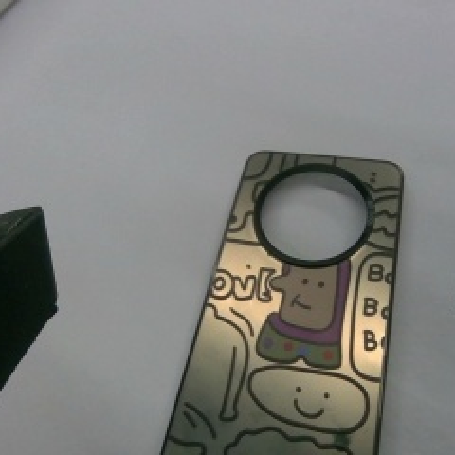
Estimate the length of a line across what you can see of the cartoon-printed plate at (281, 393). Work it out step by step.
True size ≈ 7.6 cm
Edges: (204, 301), (387, 318)
Size in the image = √((387 - 204)² + (318 - 301)²) = 184 px
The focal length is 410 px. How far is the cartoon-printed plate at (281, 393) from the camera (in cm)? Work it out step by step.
Distance = focal length × true size / size in the image = 410 × 7.6 / 184 = 16.9 cm
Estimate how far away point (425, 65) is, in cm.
23.5
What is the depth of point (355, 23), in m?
0.264
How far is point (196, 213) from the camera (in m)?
0.219
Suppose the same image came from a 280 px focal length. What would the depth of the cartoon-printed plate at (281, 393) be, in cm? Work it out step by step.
Distance = focal length × true size / size in the image = 280 × 7.6 / 184 = 11.6 cm
